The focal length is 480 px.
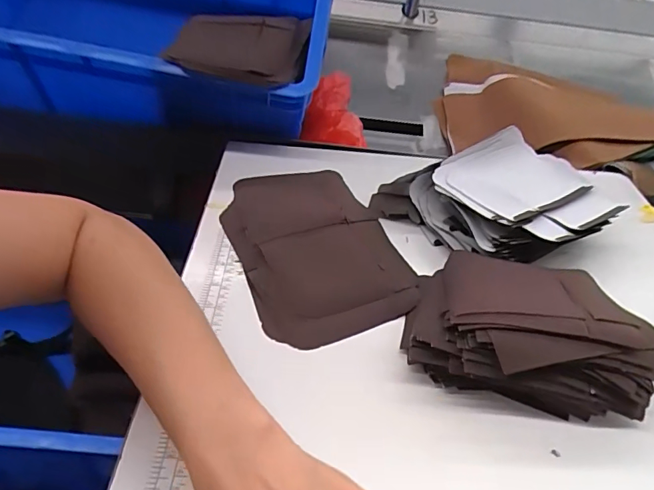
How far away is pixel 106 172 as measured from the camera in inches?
29.03

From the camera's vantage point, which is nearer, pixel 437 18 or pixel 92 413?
pixel 92 413

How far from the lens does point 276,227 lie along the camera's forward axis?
45.1 cm

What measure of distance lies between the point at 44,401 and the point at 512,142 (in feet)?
2.319

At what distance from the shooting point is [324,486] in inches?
8.54

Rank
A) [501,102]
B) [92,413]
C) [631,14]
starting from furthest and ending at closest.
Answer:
[631,14] > [501,102] > [92,413]

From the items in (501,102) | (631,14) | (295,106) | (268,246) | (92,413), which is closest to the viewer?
(268,246)

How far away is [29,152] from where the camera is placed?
72.9cm

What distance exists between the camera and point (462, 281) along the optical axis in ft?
1.300

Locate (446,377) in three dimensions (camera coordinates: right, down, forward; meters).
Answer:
(0.088, 0.097, 0.348)

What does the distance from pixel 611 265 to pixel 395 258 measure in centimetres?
23.6

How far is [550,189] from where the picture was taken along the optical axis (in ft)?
1.681

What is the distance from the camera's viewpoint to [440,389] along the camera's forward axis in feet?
1.157

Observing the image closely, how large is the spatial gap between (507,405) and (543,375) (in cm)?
3.7

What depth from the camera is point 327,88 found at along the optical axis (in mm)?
696

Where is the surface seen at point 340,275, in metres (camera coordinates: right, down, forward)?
(0.012, 0.027, 0.419)

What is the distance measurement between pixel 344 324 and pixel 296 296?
1.85 inches

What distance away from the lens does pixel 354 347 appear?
374 mm

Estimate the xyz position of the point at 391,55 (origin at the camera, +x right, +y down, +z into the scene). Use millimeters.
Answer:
(108, -319, 801)

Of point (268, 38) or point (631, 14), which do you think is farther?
point (631, 14)

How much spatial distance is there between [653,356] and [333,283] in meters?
0.242

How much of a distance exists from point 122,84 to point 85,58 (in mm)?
46

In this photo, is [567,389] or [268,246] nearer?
[567,389]
